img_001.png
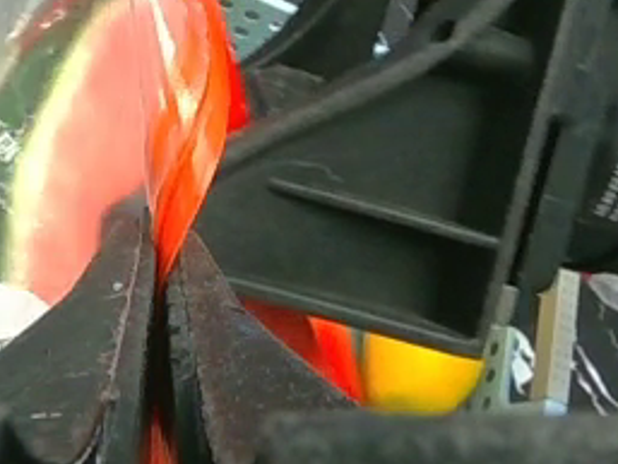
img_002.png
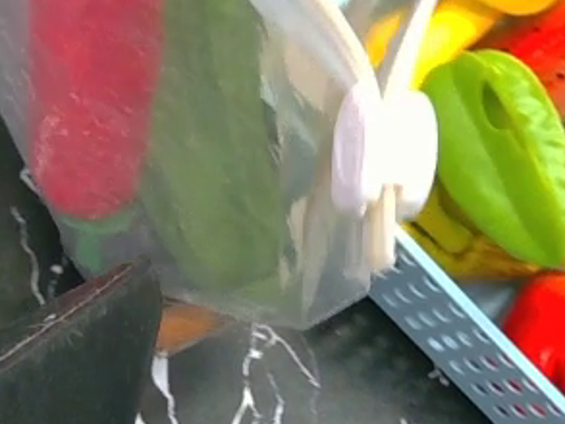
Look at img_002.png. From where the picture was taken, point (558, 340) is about 335 millimetres away.
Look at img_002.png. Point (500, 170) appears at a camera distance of 298 millimetres.
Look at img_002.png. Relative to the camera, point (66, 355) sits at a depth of 115 millimetres.
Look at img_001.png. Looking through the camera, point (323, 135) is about 196 millimetres away.
